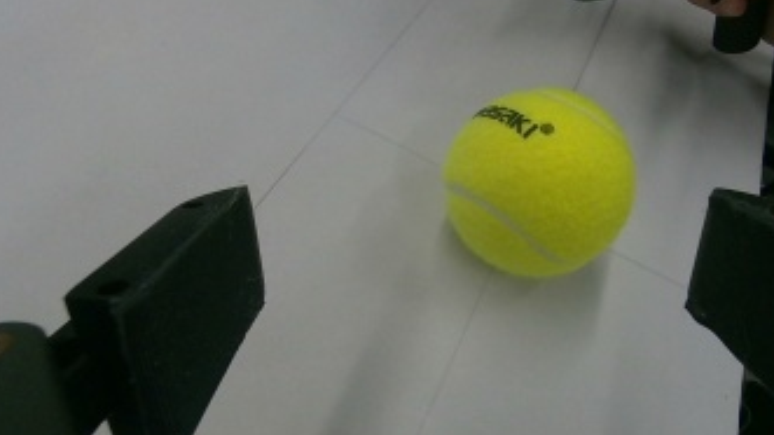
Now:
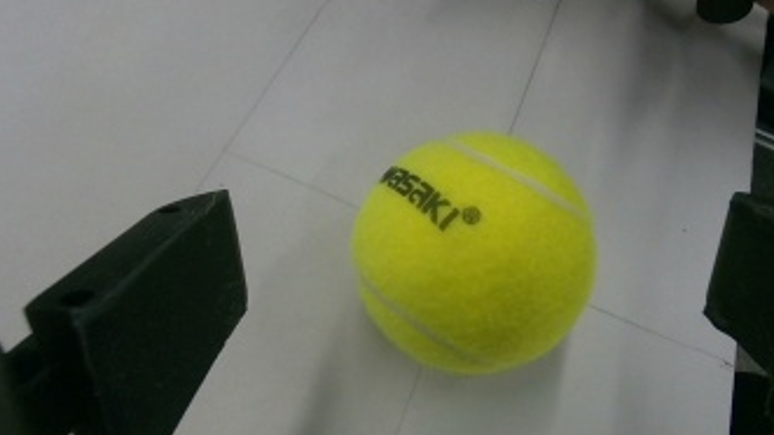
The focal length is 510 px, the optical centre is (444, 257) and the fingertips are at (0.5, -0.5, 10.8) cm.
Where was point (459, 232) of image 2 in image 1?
[538, 139]
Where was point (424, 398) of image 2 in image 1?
[489, 304]
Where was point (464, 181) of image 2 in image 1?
[541, 107]
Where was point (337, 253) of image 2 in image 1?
[422, 194]
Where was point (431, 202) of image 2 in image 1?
[516, 120]
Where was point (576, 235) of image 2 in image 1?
[622, 154]
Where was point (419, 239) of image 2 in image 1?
[506, 145]
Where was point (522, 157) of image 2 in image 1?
[583, 100]
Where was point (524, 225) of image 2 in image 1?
[585, 139]
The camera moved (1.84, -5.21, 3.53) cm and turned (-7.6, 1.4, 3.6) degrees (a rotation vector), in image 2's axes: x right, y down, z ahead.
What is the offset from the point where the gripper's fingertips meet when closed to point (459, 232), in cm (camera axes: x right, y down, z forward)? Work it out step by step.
Match in image 1: (538, 139)
Lens distortion: small
With the camera's turn undone = (538, 139) rotated by (7.6, -1.4, -3.6) degrees = (519, 60)
Disparity in y = 60 − 232 = -172 px
Pixels from centre = 60 − 257 = -197 px
Depth = (focal length × move down − pixels from centre × move ahead) ÷ disparity = (510 × (-5.21) − (-197) × 3.53) ÷ (-172) = (-2657.1 − (-695.41)) ÷ (-172) = -1961.69 ÷ (-172) = 11.4 cm
Right of the camera = (x − centre x) × depth ÷ focal length = (459 − 444) × 11.4 ÷ 510 = 0.3 cm
Down from the camera = (y − centre y) × depth ÷ focal length = (232 − 257) × 11.4 ÷ 510 = -0.6 cm
Offset = (right, down, depth) − fingertips = (0.3, -0.6, 11.4) − (0.5, -0.5, 10.8) = (-0.2, -0.1, 0.6) cm
If I closed now, would that point be between the fingertips? maybe
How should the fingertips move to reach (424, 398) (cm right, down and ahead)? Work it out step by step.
Match in image 1: (489, 304)
Lens distortion: small
With the camera's turn undone = (489, 304) rotated by (7.6, -1.4, -3.6) degrees = (477, 234)
Disparity in y = 234 − 398 = -164 px
Pixels from centre = 234 − 257 = -23 px
Depth = (focal length × move down − pixels from centre × move ahead) ÷ disparity = (510 × (-5.21) − (-23) × 3.53) ÷ (-164) = (-2657.1 − (-81.19)) ÷ (-164) = -2575.91 ÷ (-164) = 15.7 cm
Right of the camera = (x − centre x) × depth ÷ focal length = (424 − 444) × 15.7 ÷ 510 = -0.6 cm
Down from the camera = (y − centre y) × depth ÷ focal length = (398 − 257) × 15.7 ÷ 510 = 4.3 cm
Offset = (right, down, depth) − fingertips = (-0.6, 4.3, 15.7) − (0.5, -0.5, 10.8) = (-1.1, 4.8, 4.9) cm
If I closed now, would that point be between the fingertips? no
